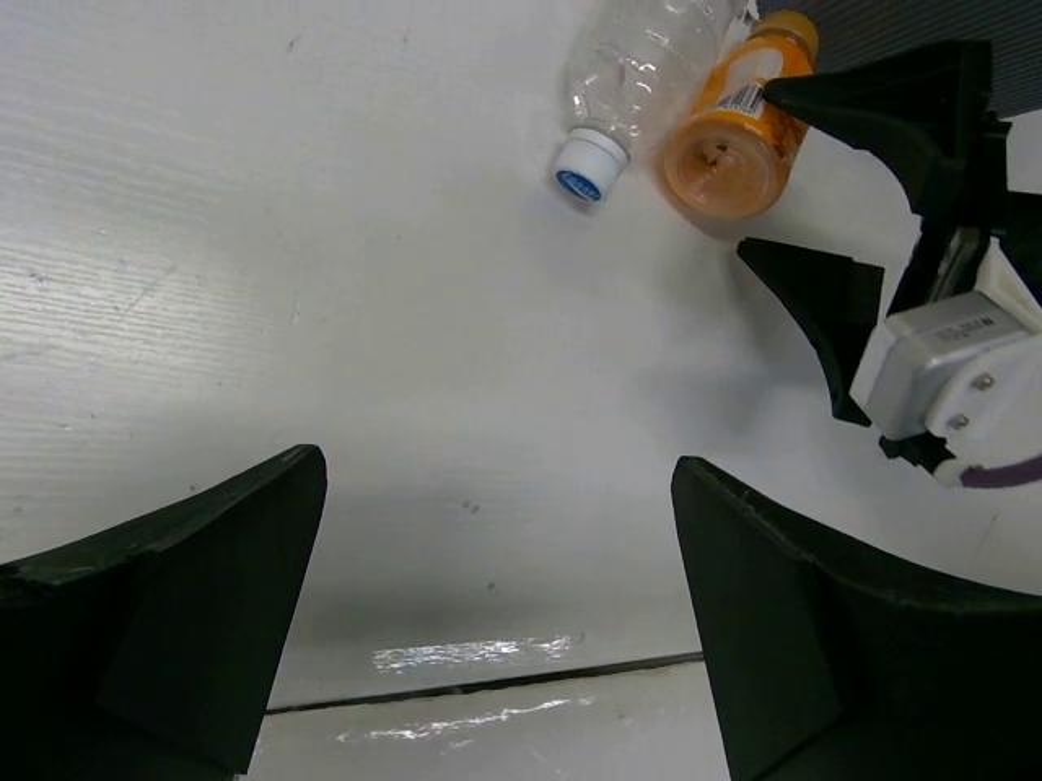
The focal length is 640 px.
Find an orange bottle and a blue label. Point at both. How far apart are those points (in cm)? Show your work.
Orange bottle: pixel (728, 158), depth ≈ 31.6 cm
Blue label: pixel (570, 179), depth ≈ 30.5 cm
Offset across the image ≈ 8.1 cm
Depth offset = 31.6 − 30.5 = 1.1 cm
Total distance = √(offset across the image² + depth offset²) = √(8.1² + 1.1²) = 8.2 cm
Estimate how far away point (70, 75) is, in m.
0.222
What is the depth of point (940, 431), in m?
0.214
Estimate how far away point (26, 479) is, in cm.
21.7
